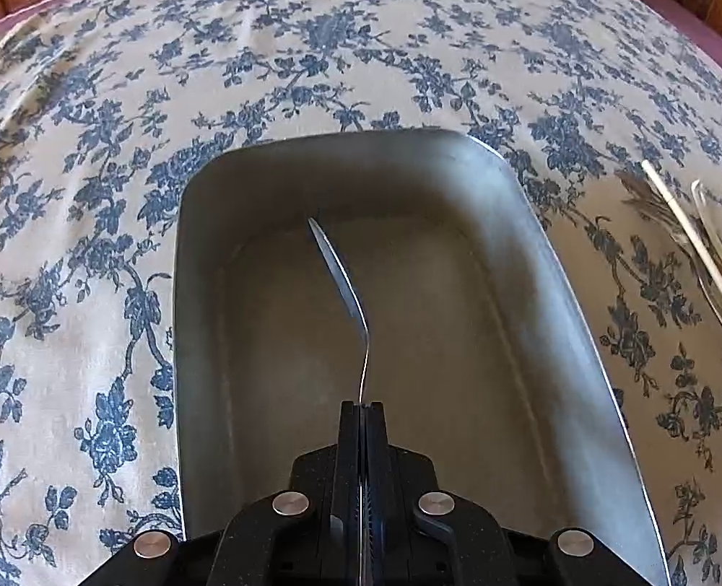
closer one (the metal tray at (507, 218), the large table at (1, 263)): the metal tray
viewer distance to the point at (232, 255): 0.19 m
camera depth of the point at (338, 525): 0.07 m
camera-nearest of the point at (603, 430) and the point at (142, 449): the point at (603, 430)
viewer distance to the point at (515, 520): 0.14 m
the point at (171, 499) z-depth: 0.14 m
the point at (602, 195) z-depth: 0.23 m
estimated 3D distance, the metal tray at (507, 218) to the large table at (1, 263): 0.26 m
